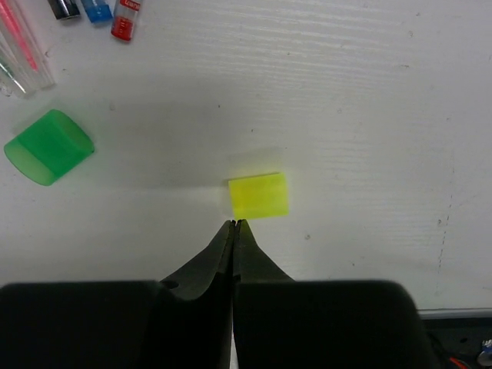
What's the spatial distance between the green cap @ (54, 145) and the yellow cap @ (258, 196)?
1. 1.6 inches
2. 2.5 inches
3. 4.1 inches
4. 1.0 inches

3

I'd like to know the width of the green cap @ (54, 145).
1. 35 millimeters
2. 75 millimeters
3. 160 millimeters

1

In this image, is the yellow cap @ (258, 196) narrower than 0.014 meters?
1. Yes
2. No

2

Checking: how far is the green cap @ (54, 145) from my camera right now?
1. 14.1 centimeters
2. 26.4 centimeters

1

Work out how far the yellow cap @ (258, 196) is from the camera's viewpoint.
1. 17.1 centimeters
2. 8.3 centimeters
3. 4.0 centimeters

1

